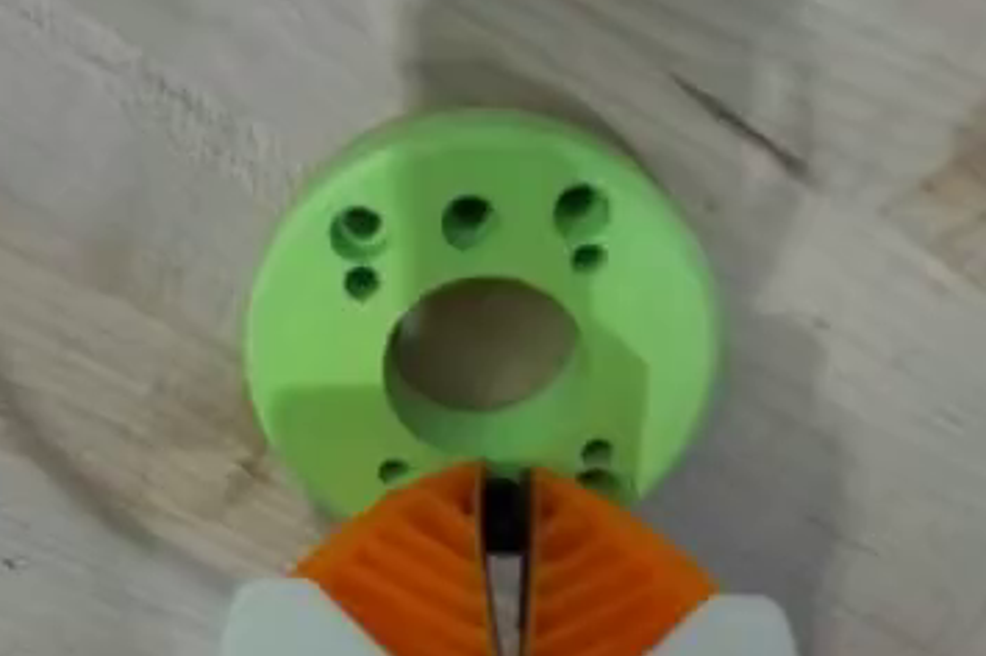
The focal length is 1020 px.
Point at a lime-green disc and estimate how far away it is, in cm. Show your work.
Pixel: (479, 193)
Opposite edges: (248, 320), (714, 296)
Span in the image = sqrt((714 - 248)^2 + (320 - 296)^2) = 467 px
Actual span ≈ 8.3 cm
Depth = focal length * actual span / span in the image = 1020 * 8.3 / 467 = 18.1 cm
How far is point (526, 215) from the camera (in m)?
0.172
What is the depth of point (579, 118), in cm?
18.4
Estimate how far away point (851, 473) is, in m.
0.225
